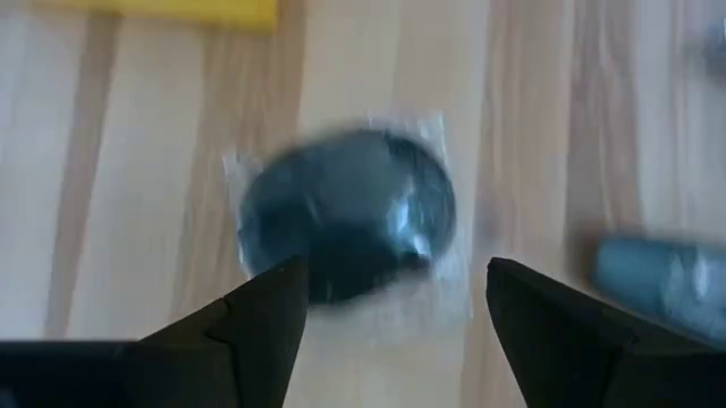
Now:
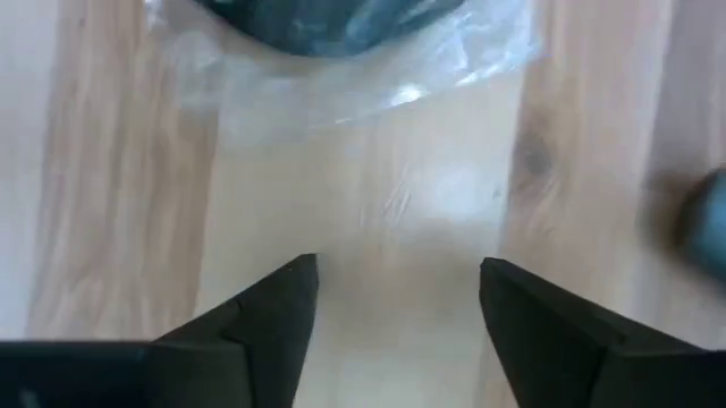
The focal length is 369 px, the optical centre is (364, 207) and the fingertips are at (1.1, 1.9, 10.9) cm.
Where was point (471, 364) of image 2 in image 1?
[454, 373]
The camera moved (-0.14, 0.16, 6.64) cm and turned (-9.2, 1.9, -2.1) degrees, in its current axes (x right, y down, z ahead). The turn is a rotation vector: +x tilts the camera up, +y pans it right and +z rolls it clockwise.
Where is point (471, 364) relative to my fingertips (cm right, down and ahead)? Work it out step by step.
Match in image 1: (454, 373)
Lens distortion: small
Without the rotation = (454, 373) rotated by (9.2, -1.9, 2.1) degrees = (432, 308)
Disparity in y = 308 - 364 = -56 px
Pixels from centre = 308 - 207 = 101 px
Depth = (focal length · move down - pixels from centre · move ahead) / disparity = (369 · 0.16 - 101 · 6.64) / (-56) = (59.04 - 670.64) / (-56) = -611.6 / (-56) = 10.9 cm
Right of the camera = (x - centre x) · depth / focal length = (471 - 364) · 10.9 / 369 = 3.2 cm
Down from the camera = (y - centre y) · depth / focal length = (364 - 207) · 10.9 / 369 = 4.6 cm
From the fingertips = (right, down, depth) - fingertips = (3.2, 4.6, 10.9) - (1.1, 1.9, 10.9) = (2.1, 2.7, 0.0) cm
Would the fingertips close on that exact spot? no
